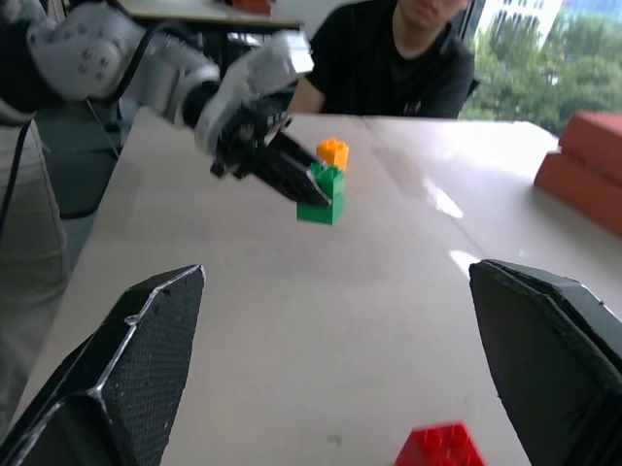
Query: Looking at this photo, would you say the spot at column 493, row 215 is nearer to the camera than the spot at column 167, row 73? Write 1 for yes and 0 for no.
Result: 0
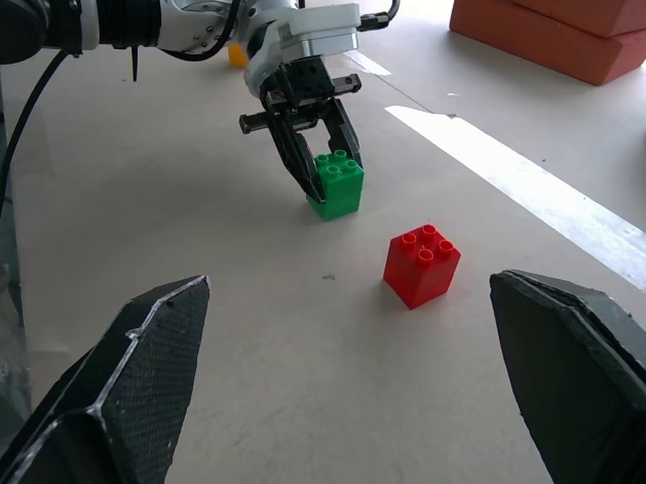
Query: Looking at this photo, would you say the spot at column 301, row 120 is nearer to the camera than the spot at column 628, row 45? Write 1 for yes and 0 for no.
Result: 1
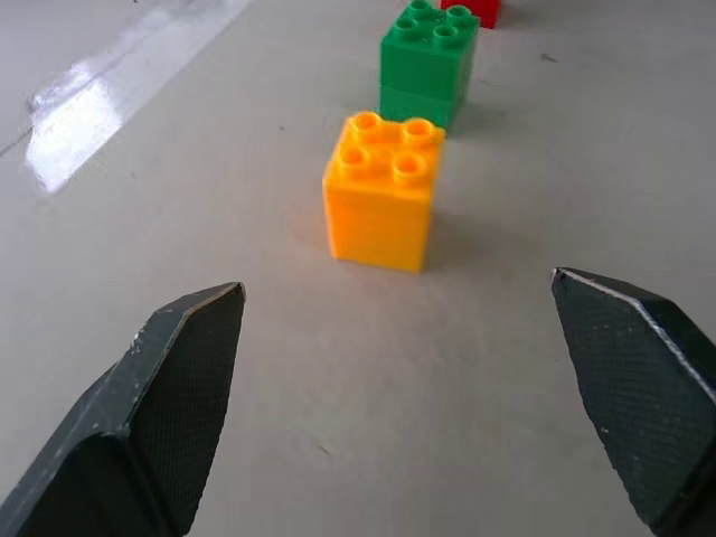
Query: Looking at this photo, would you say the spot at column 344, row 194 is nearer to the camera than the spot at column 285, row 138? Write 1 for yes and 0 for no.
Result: 1
